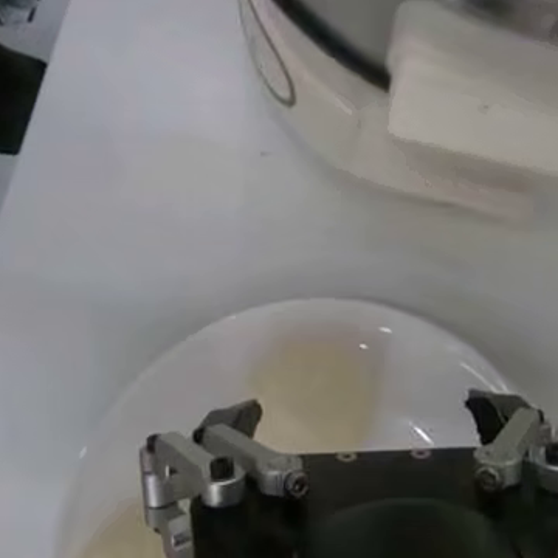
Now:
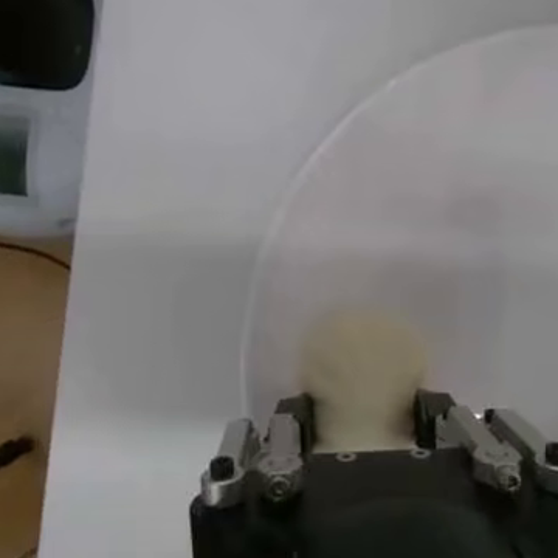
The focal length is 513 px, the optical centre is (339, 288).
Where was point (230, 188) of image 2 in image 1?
[76, 370]
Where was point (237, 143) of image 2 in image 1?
[89, 334]
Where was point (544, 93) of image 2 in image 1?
[330, 334]
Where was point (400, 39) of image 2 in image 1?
[234, 267]
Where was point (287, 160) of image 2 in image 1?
[127, 353]
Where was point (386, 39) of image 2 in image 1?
[223, 265]
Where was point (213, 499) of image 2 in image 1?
on the gripper
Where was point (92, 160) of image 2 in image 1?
out of view
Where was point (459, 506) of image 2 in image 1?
on the gripper
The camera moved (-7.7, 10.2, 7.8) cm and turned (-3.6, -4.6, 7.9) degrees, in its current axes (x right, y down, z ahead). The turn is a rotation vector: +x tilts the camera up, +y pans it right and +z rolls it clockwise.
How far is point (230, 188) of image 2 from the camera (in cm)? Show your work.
Match in image 1: (76, 370)
Lens distortion: small
Corrected for the turn = (76, 370) rotated by (3.6, 4.6, -7.9) degrees = (139, 366)
Disparity in y = 366 - 188 = 178 px
Pixels from centre = 366 - 288 = 78 px
Depth = (focal length * move down - pixels from centre * move ahead) / disparity = (513 * 10.2 - 78 * 7.8) / 178 = (5232.6 - 608.4) / 178 = 4624.2 / 178 = 26.0 cm
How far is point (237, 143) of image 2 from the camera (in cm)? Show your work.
Match in image 1: (89, 334)
Lens distortion: small
Corrected for the turn = (89, 334) rotated by (3.6, 4.6, -7.9) degrees = (145, 330)
Disparity in y = 330 - 143 = 187 px
Pixels from centre = 330 - 288 = 42 px
Depth = (focal length * move down - pixels from centre * move ahead) / disparity = (513 * 10.2 - 42 * 7.8) / 187 = (5232.6 - 327.6) / 187 = 4905 / 187 = 26.2 cm
